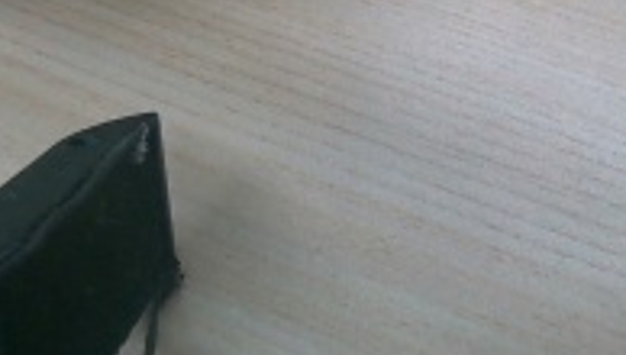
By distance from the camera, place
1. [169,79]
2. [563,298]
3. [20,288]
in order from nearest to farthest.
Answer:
[20,288] → [563,298] → [169,79]

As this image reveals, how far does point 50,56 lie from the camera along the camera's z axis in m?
0.121

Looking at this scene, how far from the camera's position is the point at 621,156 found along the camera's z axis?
101 millimetres

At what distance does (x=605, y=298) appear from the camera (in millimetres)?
94

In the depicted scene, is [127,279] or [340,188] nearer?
[127,279]

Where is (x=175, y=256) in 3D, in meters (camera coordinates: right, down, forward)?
(-0.018, 0.011, 0.103)

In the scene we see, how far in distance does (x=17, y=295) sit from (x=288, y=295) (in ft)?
0.143

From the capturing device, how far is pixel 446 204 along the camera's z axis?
102 mm

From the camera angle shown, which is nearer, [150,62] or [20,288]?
[20,288]

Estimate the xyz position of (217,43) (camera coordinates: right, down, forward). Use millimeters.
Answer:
(-15, -22, 117)

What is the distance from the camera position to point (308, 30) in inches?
4.56

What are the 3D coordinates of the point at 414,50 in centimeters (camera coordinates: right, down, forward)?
(1.7, -2.1, 11.2)

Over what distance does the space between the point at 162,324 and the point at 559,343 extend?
2.11 inches

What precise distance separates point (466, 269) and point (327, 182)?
0.024 meters

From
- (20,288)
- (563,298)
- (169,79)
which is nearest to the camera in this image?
(20,288)

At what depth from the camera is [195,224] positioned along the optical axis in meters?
0.107

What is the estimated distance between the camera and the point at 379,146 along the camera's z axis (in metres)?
0.107

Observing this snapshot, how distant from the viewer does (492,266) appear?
0.322 feet

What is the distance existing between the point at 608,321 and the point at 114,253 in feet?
0.208

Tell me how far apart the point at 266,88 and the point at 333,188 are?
0.020 m

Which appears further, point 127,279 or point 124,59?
point 124,59

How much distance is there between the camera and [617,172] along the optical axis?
100mm
